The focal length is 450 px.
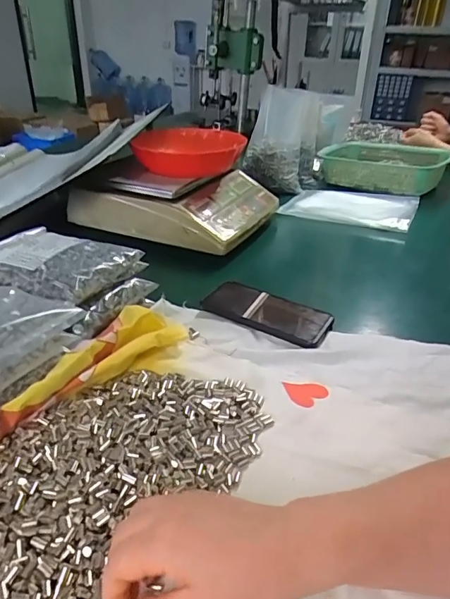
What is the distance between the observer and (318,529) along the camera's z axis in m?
0.268

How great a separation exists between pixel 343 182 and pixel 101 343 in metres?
0.842

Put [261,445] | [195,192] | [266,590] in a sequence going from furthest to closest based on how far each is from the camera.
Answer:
[195,192]
[261,445]
[266,590]

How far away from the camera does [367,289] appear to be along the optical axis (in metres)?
0.661

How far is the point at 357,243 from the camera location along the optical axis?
33.41 inches

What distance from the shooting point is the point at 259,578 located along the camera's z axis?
0.250 metres

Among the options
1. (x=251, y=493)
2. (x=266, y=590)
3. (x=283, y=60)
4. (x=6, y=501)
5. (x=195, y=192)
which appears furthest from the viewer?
(x=283, y=60)

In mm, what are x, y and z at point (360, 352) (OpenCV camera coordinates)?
(157, 62, 519)

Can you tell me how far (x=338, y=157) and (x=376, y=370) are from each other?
742 mm

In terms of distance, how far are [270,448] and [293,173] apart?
0.791 meters

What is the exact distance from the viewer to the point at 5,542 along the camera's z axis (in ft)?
0.983

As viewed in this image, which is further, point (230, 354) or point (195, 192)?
point (195, 192)

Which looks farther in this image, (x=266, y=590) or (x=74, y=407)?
(x=74, y=407)

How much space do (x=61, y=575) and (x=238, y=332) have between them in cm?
32.3

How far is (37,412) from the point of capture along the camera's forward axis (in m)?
0.409

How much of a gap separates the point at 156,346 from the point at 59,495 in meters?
0.193

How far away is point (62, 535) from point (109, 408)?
12.4 centimetres

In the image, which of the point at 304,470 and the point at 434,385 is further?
the point at 434,385

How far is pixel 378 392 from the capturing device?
1.516 feet

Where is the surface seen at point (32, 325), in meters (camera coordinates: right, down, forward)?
(-0.175, 0.023, 0.406)

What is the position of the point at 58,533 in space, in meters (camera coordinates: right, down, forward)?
(-0.116, 0.164, 0.312)

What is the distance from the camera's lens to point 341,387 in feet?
1.530

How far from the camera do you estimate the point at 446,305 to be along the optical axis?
1.999 feet
